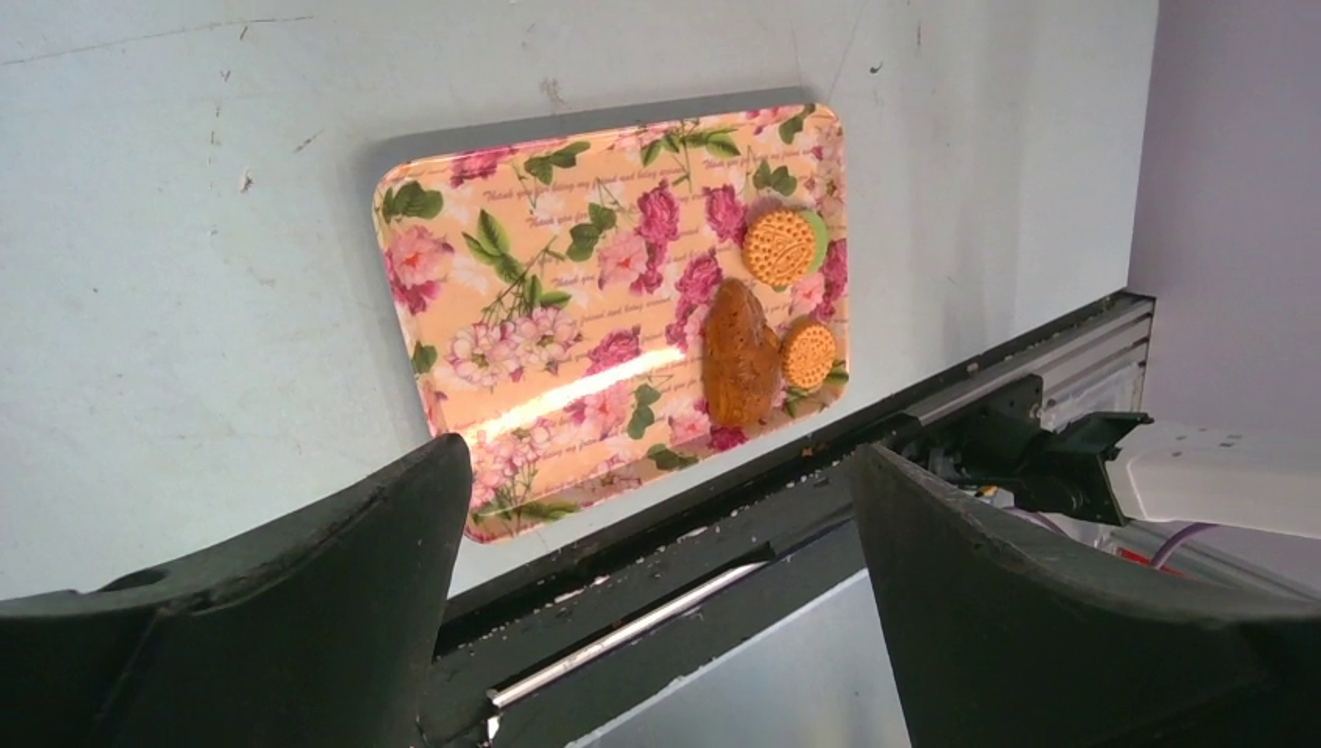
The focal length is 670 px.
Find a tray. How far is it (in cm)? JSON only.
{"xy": [561, 240], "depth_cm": 37.1}
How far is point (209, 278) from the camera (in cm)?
29.6
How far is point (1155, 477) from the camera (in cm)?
45.4
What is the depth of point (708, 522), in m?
0.486
